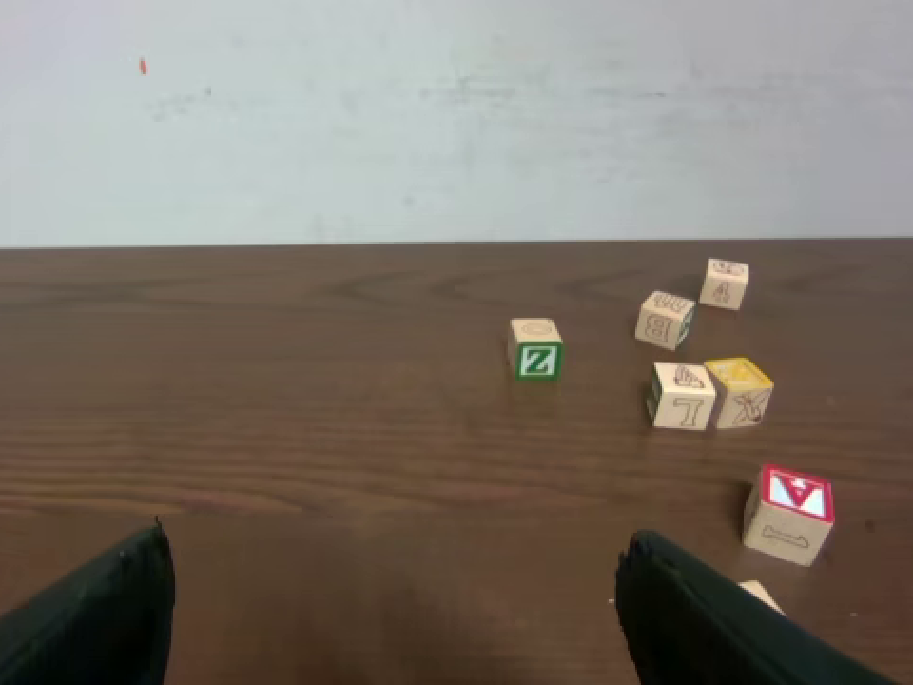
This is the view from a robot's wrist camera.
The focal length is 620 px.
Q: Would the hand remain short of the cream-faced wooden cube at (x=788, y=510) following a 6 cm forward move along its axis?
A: yep
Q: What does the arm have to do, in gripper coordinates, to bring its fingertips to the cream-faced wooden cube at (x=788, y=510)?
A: 17.8 cm to the right, then 11.9 cm down, then 14.6 cm forward
